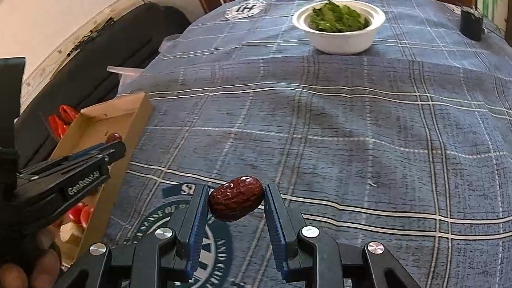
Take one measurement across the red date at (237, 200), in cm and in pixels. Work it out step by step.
Real span: about 2.0 cm
Endpoints: (228, 182), (245, 215)
Span in pixels = sqrt((245 - 228)^2 + (215 - 182)^2) = 37 px
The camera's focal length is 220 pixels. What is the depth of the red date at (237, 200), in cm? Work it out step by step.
Depth = focal length * real span / span in pixels = 220 * 2.0 / 37 = 11.9 cm
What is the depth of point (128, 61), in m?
1.111
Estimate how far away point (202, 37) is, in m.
0.531
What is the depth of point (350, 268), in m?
0.061
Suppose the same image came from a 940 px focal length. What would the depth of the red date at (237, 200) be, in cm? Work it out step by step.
Depth = focal length * real span / span in pixels = 940 * 2.0 / 37 = 50.8 cm
